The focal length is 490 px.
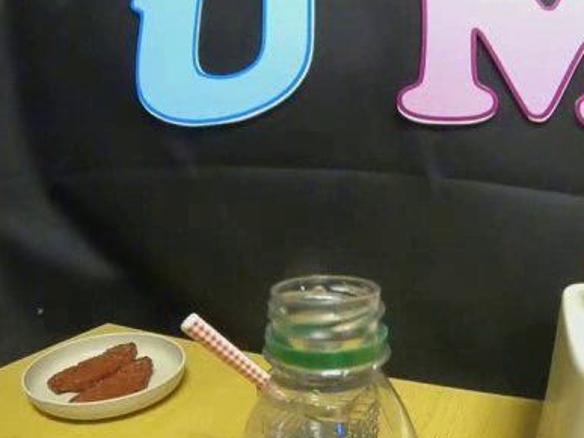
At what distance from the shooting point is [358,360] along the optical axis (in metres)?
0.111

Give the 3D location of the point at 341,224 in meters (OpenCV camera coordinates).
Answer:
(0.060, 0.007, 0.606)

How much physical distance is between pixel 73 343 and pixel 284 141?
40.8cm

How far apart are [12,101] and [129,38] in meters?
0.350

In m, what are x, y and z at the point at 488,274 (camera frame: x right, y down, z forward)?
(0.223, 0.066, 0.531)

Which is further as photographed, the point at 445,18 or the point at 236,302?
the point at 236,302

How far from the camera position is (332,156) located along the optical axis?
60.5 centimetres

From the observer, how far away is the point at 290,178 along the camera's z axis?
24.88 inches

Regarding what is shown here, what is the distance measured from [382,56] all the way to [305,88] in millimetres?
106

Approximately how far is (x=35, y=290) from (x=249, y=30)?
0.690 meters

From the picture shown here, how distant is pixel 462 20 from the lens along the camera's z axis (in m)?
0.529

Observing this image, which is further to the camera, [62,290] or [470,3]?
[62,290]

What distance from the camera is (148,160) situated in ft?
2.405

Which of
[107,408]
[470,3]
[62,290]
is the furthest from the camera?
[62,290]

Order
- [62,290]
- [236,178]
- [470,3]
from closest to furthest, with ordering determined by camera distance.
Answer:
[470,3] → [236,178] → [62,290]

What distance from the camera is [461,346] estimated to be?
1.799 feet

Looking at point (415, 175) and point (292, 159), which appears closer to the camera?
point (415, 175)

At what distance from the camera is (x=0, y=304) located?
0.924 metres

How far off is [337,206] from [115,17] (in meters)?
0.556

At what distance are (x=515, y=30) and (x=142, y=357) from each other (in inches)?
25.13

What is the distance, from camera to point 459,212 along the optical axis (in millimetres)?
544

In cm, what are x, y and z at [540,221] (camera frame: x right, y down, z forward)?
(27.3, -0.9, 50.4)

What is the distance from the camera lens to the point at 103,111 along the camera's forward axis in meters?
0.772
